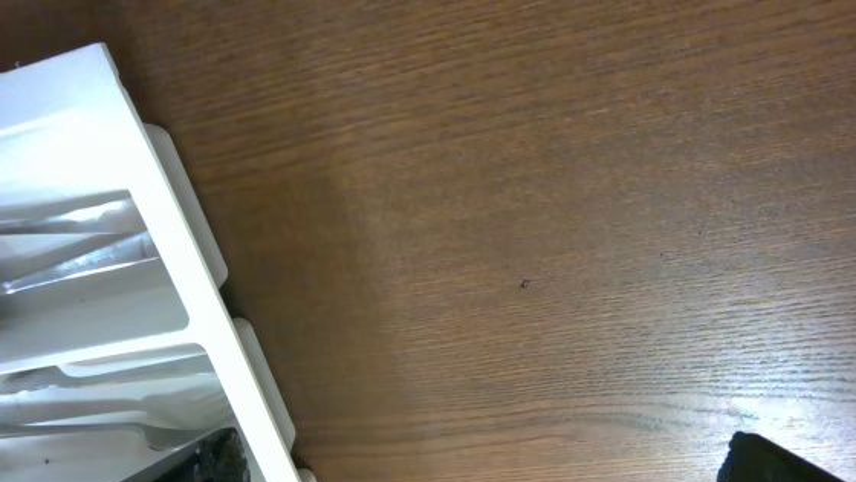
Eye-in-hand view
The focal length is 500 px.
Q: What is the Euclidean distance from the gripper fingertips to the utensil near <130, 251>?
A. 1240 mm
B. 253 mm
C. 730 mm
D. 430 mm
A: B
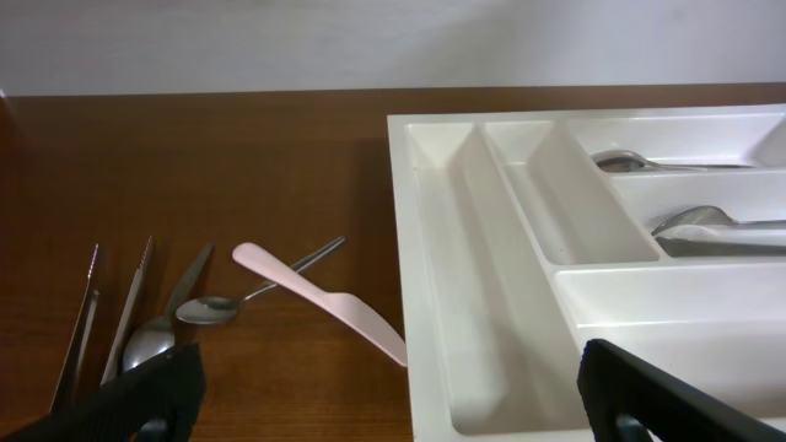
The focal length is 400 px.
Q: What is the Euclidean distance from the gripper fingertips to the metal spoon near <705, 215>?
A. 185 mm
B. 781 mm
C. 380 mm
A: C
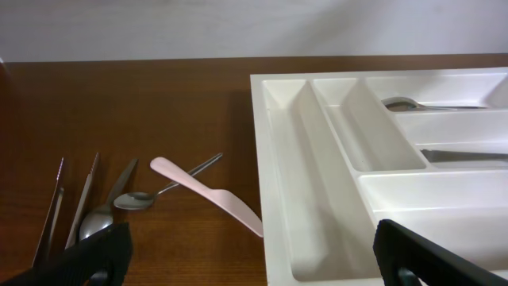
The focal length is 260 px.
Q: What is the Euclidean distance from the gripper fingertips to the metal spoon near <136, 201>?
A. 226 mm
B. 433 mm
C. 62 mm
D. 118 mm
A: A
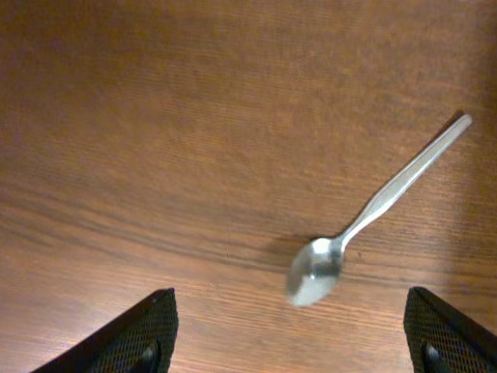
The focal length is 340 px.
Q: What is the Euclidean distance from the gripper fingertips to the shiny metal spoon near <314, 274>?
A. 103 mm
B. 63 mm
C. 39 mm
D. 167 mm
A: A
